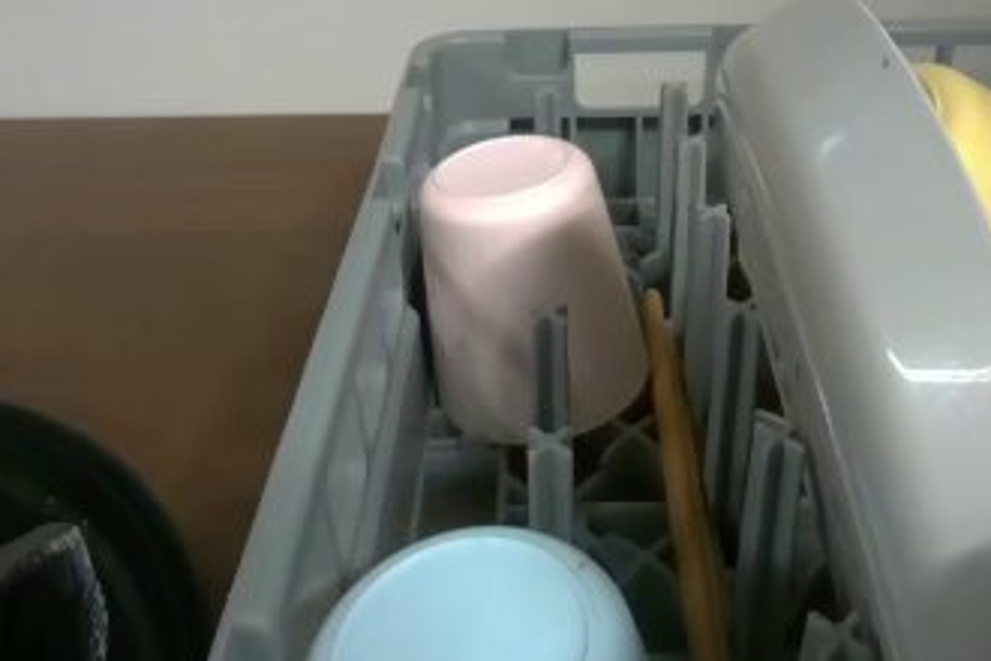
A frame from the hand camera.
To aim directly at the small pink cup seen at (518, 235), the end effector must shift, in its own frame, down.
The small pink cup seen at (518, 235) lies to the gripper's left.
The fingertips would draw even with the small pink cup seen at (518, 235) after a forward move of 19.7 cm.
